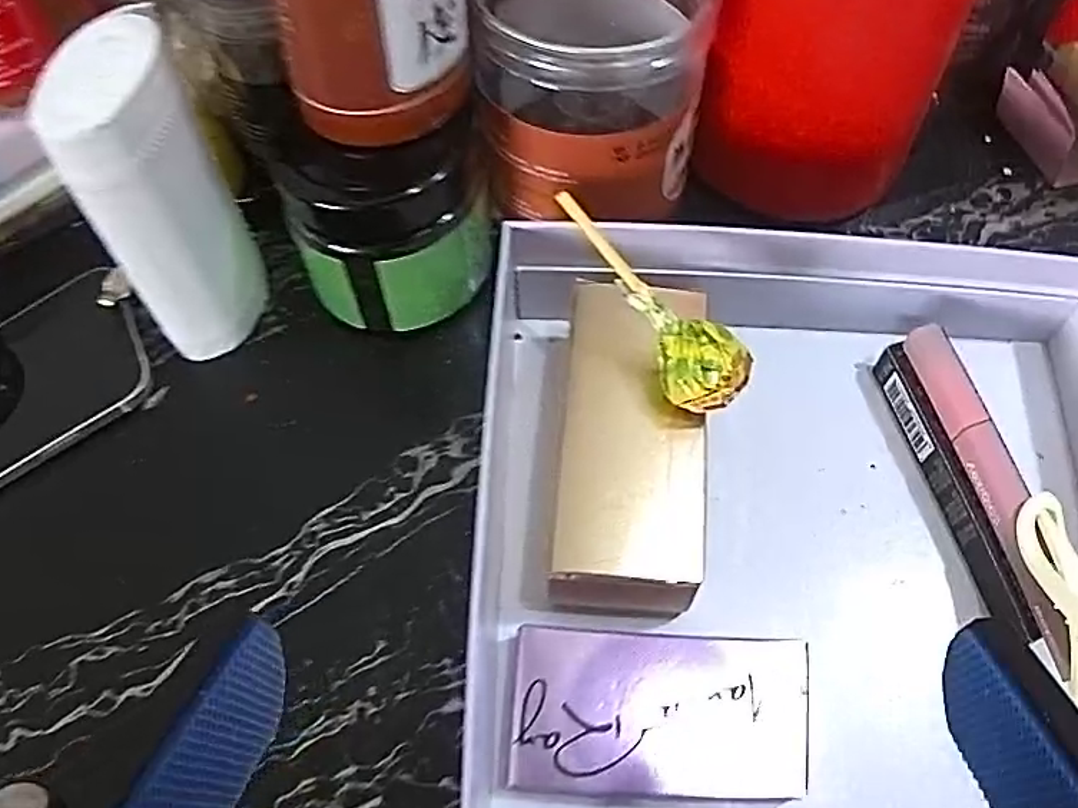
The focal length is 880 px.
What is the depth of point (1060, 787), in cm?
7.5
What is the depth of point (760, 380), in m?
0.31
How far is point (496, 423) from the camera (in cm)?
25.1
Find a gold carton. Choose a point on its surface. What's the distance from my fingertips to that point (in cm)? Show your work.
Where the fingertips would meet: pixel (603, 600), depth ≈ 13.1 cm
Gold carton: pixel (633, 463), depth ≈ 25.6 cm
Forward = object depth - fingertip depth = 25.6 - 13.1 = 12.5 cm
Right of the fingertips ≈ 0.8 cm
Down from the fingertips ≈ -0.8 cm
Total distance = sqrt(forward^2 + right^2 + down^2) = sqrt(12.5^2 + 0.8^2 + (-0.8)^2) = 12.6 cm
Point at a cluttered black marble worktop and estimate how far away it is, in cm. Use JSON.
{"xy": [206, 547], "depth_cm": 27.8}
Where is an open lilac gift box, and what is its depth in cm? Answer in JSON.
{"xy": [1067, 321], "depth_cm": 31.0}
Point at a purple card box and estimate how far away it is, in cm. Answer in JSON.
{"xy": [663, 717], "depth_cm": 24.2}
